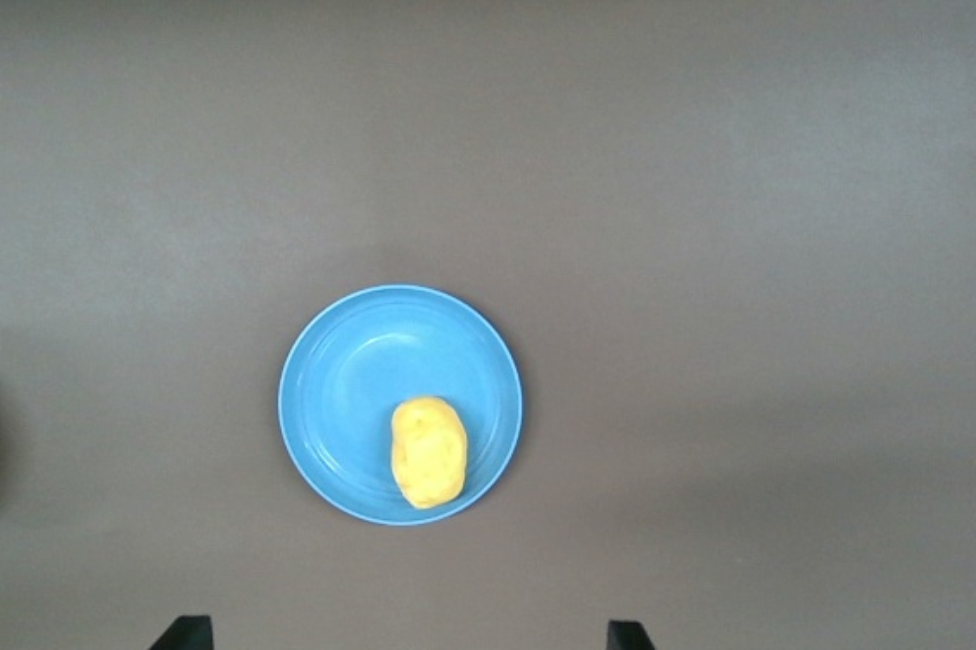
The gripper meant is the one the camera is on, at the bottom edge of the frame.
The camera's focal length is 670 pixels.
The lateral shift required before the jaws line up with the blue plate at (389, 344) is 4 cm to the left.
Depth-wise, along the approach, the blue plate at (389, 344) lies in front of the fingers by 40 cm.
